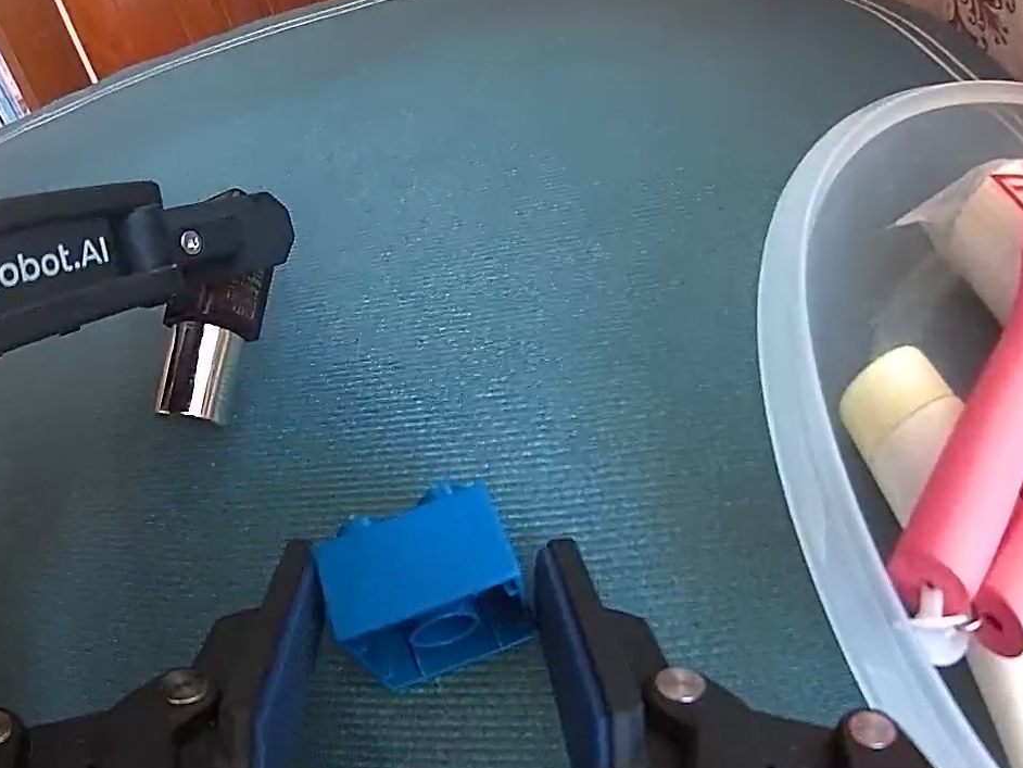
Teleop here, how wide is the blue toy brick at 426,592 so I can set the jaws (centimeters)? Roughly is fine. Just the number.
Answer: 3
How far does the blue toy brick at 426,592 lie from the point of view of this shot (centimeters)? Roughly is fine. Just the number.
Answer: 10
